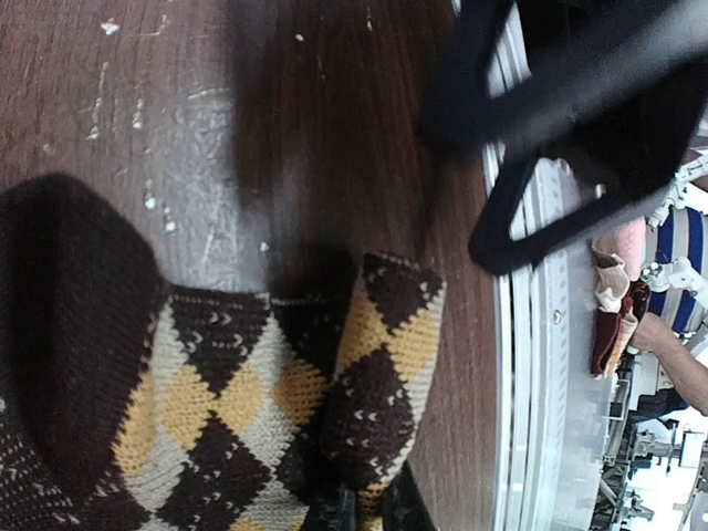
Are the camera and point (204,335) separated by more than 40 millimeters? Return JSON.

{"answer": true}

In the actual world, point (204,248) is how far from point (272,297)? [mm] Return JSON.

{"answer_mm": 20}

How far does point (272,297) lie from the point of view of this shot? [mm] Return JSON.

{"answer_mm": 84}

